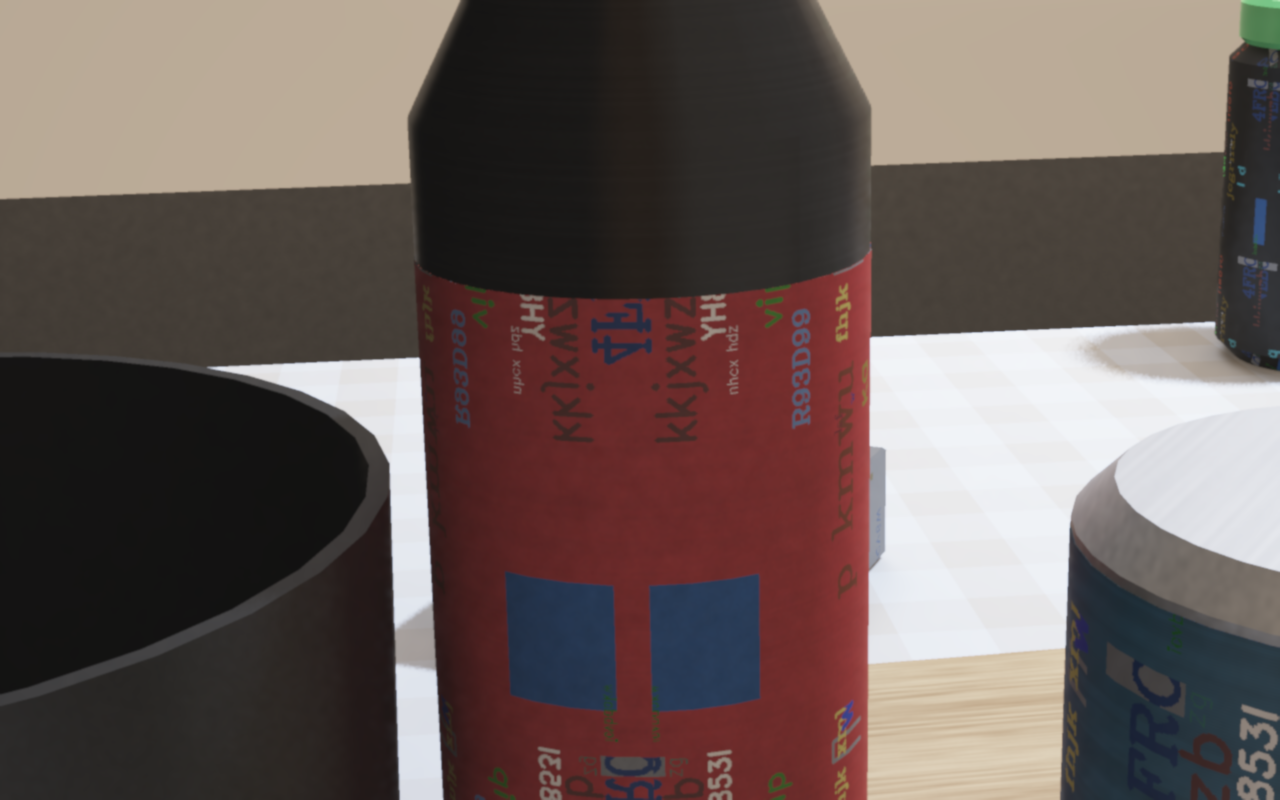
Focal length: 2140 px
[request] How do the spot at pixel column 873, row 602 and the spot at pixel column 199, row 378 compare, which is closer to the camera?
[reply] spot at pixel column 199, row 378
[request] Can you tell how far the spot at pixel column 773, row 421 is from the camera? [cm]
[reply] 29.4
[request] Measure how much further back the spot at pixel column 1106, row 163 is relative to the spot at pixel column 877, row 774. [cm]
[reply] 443.1
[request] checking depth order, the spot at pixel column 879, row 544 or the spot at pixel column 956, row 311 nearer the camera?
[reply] spot at pixel column 879, row 544
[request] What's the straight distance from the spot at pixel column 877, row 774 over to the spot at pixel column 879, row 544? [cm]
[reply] 12.0
